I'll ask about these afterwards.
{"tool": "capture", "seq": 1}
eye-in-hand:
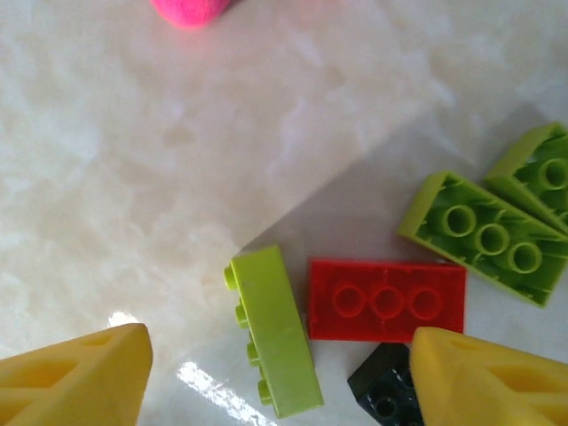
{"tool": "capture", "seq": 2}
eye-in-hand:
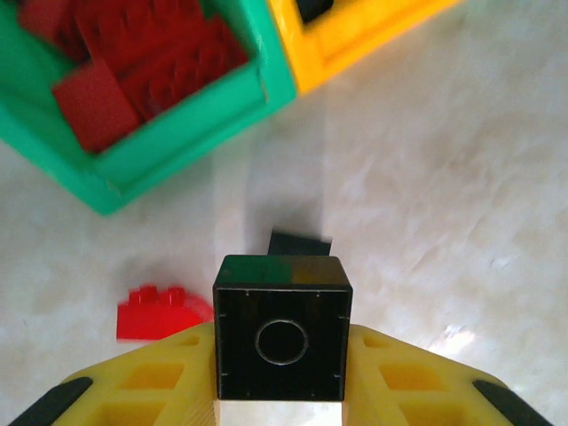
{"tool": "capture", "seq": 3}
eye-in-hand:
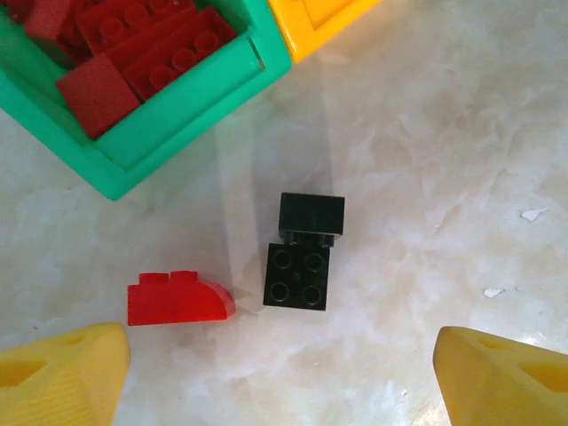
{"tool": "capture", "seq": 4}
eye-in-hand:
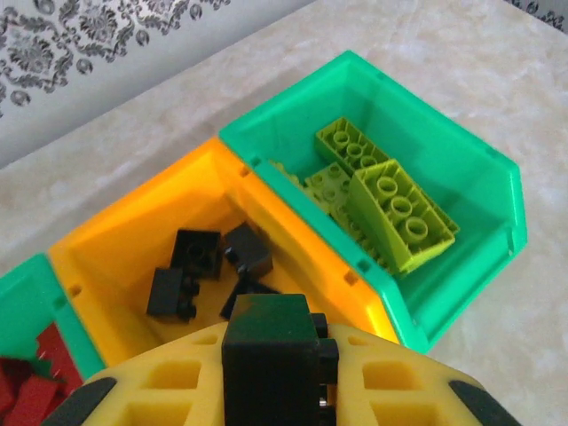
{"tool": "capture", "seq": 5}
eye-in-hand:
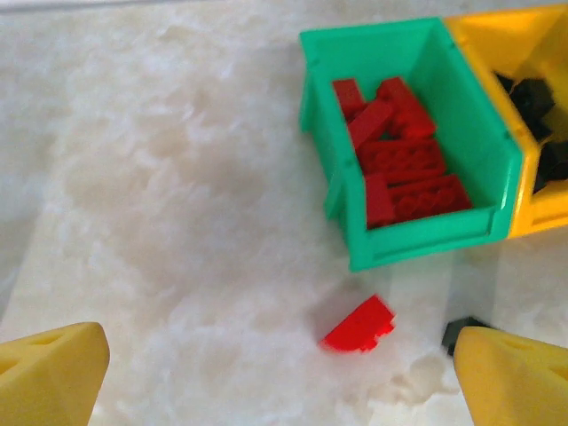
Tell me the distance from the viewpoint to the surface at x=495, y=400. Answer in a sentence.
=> The surface at x=495, y=400 appears at a camera distance of 3.1 in.
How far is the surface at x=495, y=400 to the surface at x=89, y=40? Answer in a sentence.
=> The estimated distance from the surface at x=89, y=40 to the surface at x=495, y=400 is 17.5 in.
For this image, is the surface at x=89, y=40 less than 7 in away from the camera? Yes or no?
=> no
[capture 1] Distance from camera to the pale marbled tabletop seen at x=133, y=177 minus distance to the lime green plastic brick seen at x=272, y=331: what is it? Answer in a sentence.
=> Along the depth axis, the pale marbled tabletop seen at x=133, y=177 lies beyond the lime green plastic brick seen at x=272, y=331 by 1.2 in.
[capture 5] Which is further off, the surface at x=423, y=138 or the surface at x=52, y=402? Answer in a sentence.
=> Looking at the surface at x=423, y=138 and the surface at x=52, y=402, the one further back is the surface at x=423, y=138.
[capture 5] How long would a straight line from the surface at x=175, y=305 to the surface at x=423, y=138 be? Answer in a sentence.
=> The 3D distance between the surface at x=175, y=305 and the surface at x=423, y=138 comes to 9.5 in.
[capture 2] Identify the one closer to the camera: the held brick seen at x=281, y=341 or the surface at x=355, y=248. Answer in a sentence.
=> Between the held brick seen at x=281, y=341 and the surface at x=355, y=248, the one closer to the camera is the held brick seen at x=281, y=341.
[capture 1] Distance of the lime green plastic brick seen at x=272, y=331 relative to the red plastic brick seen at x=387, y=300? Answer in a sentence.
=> Taking depth into account, the red plastic brick seen at x=387, y=300 and the lime green plastic brick seen at x=272, y=331 are 2.0 in apart.
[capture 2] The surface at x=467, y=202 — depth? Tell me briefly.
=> The surface at x=467, y=202 sits 8.5 in from the camera.
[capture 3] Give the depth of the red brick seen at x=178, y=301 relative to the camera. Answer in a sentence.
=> Relative to the camera, the red brick seen at x=178, y=301 sits at a depth of 6.5 in.
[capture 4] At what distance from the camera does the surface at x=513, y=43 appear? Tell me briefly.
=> The camera depth at the surface at x=513, y=43 is 14.4 in.
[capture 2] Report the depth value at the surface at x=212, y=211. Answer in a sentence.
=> Relative to the camera, the surface at x=212, y=211 sits at a depth of 8.3 in.
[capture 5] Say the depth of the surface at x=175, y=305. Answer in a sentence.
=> The estimated depth of the surface at x=175, y=305 from the camera is 10.0 in.
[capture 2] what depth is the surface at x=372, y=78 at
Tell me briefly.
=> The surface at x=372, y=78 is at a depth of 8.5 in.
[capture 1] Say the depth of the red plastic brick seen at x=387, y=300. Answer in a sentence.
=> Looking through the camera, the red plastic brick seen at x=387, y=300 is about 5.7 in away.
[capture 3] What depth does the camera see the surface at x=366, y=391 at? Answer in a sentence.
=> The distance from the camera to the surface at x=366, y=391 is 7.3 in.
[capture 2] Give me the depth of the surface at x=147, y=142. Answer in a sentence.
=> The surface at x=147, y=142 appears at a camera distance of 6.6 in.
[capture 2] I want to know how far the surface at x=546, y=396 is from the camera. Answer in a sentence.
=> Relative to the camera, the surface at x=546, y=396 sits at a depth of 8.4 in.
